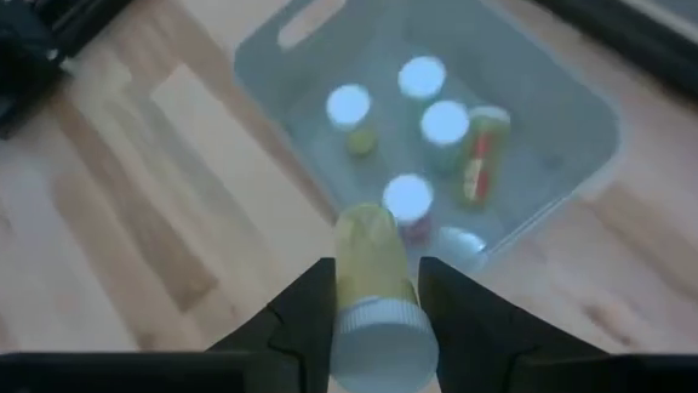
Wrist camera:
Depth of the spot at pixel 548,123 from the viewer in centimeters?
26.0

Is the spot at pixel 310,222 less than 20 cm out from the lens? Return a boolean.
false

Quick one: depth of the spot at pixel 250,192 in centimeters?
31.3

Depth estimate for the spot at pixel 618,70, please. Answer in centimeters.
27.9

